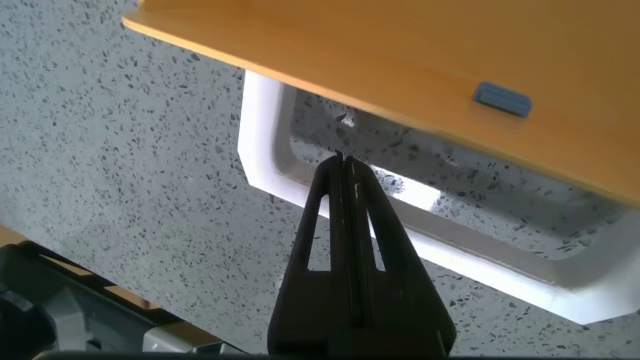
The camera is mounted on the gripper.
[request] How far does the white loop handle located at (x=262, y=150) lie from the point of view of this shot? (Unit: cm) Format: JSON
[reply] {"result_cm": 12.6}
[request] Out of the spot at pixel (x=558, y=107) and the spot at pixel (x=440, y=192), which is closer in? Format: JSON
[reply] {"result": "spot at pixel (x=558, y=107)"}
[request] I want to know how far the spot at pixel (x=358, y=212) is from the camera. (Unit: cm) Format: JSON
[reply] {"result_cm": 9.5}
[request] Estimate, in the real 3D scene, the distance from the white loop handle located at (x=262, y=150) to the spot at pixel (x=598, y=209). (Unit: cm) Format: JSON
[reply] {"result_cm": 13.6}
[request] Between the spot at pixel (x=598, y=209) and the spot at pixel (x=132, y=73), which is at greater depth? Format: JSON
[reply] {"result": "spot at pixel (x=132, y=73)"}
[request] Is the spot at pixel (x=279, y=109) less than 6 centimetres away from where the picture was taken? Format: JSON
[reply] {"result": false}
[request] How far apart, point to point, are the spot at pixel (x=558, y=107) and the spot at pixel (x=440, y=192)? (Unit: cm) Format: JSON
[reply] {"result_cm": 5.4}
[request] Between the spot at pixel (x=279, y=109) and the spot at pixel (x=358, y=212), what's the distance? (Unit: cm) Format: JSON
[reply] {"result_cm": 5.0}
